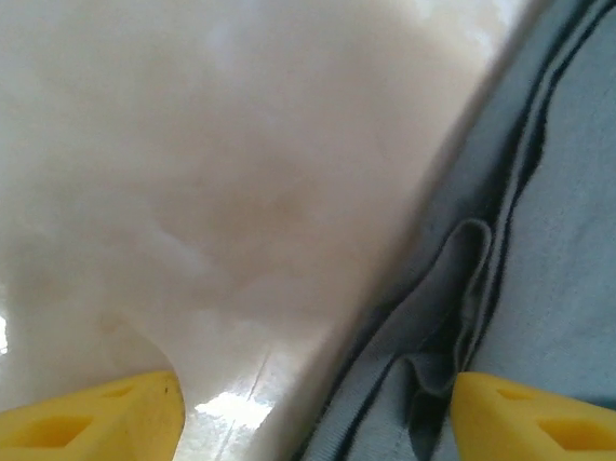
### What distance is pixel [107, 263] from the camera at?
about 3.2 inches

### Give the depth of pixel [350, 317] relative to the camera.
about 4.0 inches

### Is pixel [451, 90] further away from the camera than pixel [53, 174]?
yes

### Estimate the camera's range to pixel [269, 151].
about 3.5 inches

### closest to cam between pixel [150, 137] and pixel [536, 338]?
pixel [150, 137]

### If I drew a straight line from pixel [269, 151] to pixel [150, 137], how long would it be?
about 0.9 inches

